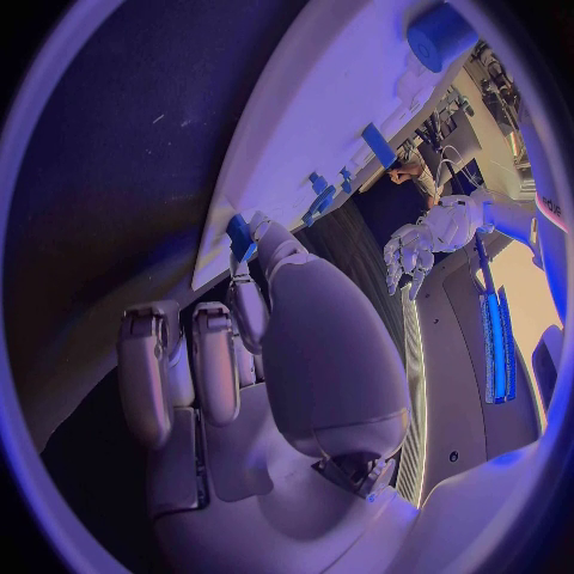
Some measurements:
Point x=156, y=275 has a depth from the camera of 0.10m.
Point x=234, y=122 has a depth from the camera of 0.06m.
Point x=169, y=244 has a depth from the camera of 0.09m.
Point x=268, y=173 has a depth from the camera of 0.08m.
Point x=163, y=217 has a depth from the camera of 0.07m.
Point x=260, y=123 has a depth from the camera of 0.06m.
